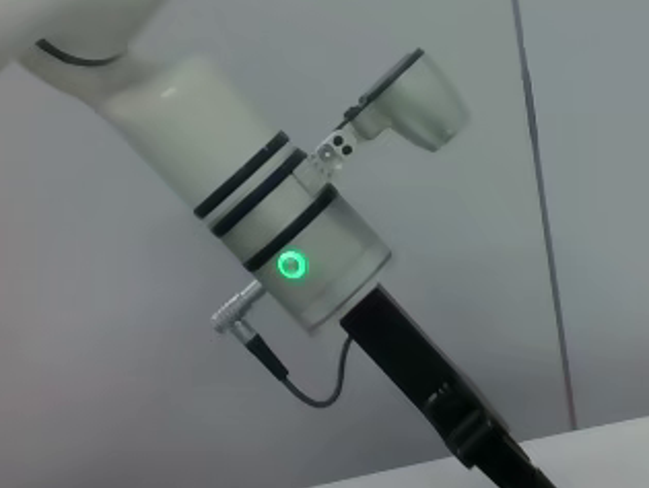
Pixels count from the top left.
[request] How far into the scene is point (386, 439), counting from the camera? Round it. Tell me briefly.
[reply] The distance from the camera to point (386, 439) is 0.86 meters.
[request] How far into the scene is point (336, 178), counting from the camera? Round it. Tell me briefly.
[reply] The distance from the camera to point (336, 178) is 0.80 meters.
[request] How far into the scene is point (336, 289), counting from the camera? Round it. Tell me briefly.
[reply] The distance from the camera to point (336, 289) is 0.55 meters.
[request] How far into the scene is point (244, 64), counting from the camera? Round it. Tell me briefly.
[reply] The distance from the camera to point (244, 64) is 0.77 meters.
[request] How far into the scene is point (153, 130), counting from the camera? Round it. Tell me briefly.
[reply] The distance from the camera to point (153, 130) is 0.53 meters.
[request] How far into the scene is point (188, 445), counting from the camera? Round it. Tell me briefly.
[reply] The distance from the camera to point (188, 445) is 0.85 meters.
